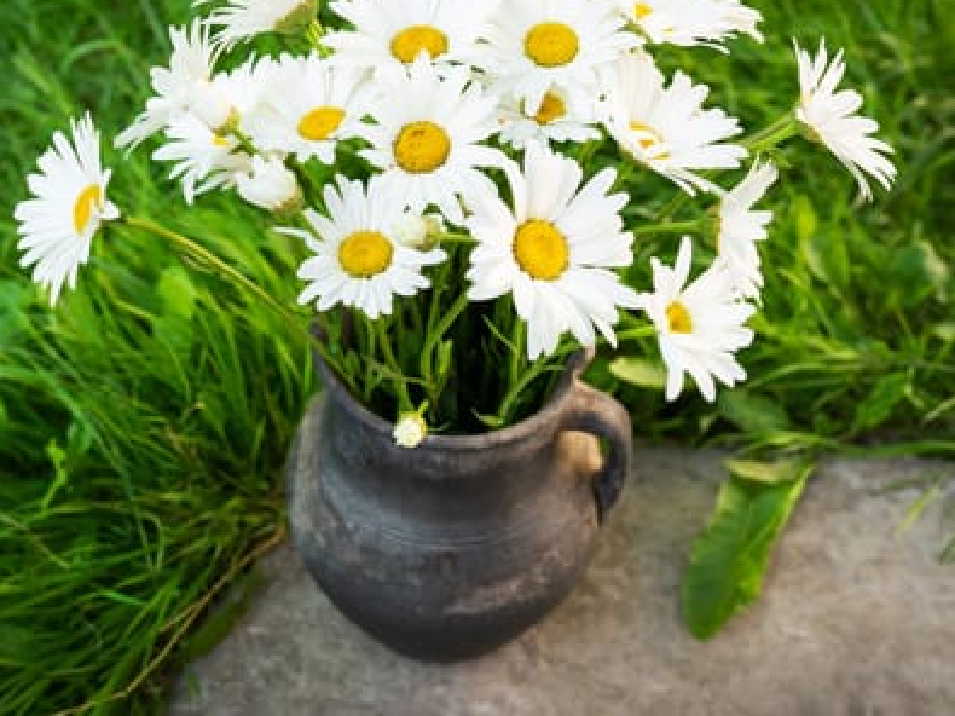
**I want the one farther from the camera, the white daisy flower @ (x=554, y=252) or the jug handle.**
The jug handle

**What distance is the green flower stem @ (x=235, y=279) from the camera at? No need to be exact.**
About 826 mm

**Does pixel (x=842, y=572) appear closer to the camera than pixel (x=721, y=296) in this picture? Reply YES or NO.**
NO

**need distance the jug handle @ (x=608, y=431) to the green flower stem @ (x=235, y=279)
No need to be exact.**
About 184 mm

**Say how far the dark ceramic pottery @ (x=453, y=516) is from the white daisy flower @ (x=554, y=252). No need to be exact.**
About 181 mm

**Find the depth of the broad green leaf on stone @ (x=738, y=543). No need to be exact.**
About 1038 mm

**Between the bouquet of daisies @ (x=465, y=148) and the broad green leaf on stone @ (x=738, y=543), how far is it? No need to be exact.**
About 361 mm

